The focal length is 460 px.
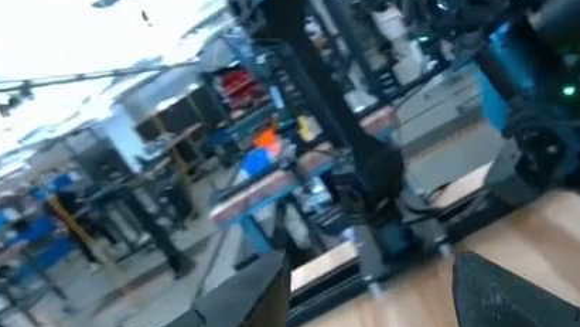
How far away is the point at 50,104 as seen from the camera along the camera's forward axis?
538.0cm

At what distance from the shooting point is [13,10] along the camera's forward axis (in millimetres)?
4794

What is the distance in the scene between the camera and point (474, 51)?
1.184 feet

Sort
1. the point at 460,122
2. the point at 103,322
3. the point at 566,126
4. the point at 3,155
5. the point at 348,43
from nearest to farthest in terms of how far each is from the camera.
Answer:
the point at 566,126 < the point at 348,43 < the point at 460,122 < the point at 103,322 < the point at 3,155

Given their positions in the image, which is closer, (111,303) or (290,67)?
(290,67)

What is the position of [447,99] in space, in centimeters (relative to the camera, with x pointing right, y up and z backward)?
(129.7, 52.3, -369.5)

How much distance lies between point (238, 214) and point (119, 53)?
14.371ft

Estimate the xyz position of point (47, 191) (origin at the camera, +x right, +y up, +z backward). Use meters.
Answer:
(-2.664, -0.323, -5.300)

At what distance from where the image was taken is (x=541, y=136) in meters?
0.334

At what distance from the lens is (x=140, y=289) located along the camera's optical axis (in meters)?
4.710

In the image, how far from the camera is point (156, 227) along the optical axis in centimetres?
463.4

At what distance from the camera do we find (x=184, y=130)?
5.829 meters

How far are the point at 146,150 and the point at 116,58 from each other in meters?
1.089

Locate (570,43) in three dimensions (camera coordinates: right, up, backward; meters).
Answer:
(0.201, 0.086, -0.314)

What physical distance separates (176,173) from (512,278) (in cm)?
596.4

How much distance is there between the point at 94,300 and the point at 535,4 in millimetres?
5773

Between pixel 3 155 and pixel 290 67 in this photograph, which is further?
pixel 3 155

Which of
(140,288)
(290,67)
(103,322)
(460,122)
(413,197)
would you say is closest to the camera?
(290,67)

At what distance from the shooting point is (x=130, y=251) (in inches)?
228.49

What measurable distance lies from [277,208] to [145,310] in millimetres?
2201

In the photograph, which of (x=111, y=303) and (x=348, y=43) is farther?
(x=111, y=303)

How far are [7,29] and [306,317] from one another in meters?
5.316

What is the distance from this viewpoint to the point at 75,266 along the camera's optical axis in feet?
18.916
